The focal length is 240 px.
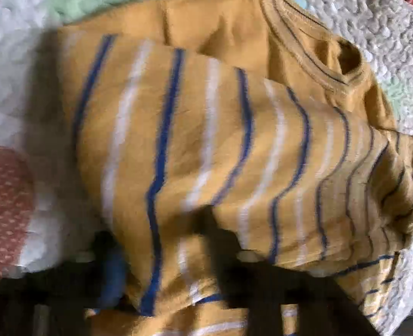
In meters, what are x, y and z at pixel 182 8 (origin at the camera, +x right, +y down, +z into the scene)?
(-0.012, -0.105, 0.131)

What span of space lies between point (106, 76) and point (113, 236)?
0.070 m

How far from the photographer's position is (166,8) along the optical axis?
131 mm

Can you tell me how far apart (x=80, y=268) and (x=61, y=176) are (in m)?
0.067

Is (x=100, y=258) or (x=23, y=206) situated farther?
(x=23, y=206)

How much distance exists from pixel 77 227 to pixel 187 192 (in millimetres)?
69

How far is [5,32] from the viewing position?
9.8 centimetres

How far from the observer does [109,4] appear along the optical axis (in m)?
0.128

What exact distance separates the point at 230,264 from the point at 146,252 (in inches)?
1.46

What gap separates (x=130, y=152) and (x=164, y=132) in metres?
0.017

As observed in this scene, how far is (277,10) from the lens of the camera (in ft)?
0.517

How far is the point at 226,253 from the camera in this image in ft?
0.274

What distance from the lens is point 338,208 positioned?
6.24 inches

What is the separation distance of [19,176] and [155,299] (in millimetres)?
98

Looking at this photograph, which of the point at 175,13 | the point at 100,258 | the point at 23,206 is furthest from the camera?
the point at 175,13

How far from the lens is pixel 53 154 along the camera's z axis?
0.114 m

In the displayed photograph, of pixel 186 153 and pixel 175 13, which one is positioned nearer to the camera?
pixel 186 153

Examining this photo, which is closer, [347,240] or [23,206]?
[23,206]

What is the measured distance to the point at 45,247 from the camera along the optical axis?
0.100 metres

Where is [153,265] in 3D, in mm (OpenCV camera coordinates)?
(-22, 43, 95)

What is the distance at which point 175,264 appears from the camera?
100 millimetres

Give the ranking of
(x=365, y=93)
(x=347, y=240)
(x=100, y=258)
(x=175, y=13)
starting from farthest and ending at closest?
(x=365, y=93)
(x=347, y=240)
(x=175, y=13)
(x=100, y=258)

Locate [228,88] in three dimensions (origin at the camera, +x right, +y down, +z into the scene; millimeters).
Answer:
(12, -40, 117)
